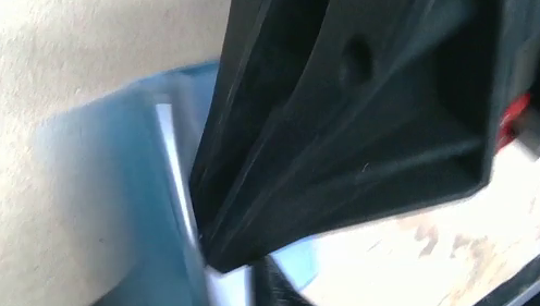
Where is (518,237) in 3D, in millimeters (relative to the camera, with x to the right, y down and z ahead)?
(164, 57, 317)

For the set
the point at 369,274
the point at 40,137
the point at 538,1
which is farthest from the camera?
the point at 369,274

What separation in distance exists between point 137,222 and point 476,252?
0.217 metres

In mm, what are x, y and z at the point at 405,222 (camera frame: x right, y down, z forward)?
(72, 38, 253)

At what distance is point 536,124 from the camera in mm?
116

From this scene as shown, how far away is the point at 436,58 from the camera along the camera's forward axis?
0.104 metres

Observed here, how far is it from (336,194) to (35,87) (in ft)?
0.336

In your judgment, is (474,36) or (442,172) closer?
(474,36)

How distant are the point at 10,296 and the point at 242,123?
0.329 ft

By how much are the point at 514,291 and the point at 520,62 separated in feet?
0.903

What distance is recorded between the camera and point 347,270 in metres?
0.233

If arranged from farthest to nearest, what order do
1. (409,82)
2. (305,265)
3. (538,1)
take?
1. (305,265)
2. (409,82)
3. (538,1)

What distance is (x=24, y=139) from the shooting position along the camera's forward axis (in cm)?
14.8

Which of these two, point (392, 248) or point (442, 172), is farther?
point (392, 248)

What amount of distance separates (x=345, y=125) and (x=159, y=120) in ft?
0.245

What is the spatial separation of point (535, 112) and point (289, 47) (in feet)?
0.196

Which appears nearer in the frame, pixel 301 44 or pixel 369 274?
pixel 301 44

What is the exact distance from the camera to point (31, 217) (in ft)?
0.494

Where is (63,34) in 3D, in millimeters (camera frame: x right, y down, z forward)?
(-68, -39, 153)

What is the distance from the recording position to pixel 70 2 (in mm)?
154

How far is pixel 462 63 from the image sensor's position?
0.323 ft

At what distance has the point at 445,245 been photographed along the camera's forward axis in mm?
274

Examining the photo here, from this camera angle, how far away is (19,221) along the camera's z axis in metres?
0.149
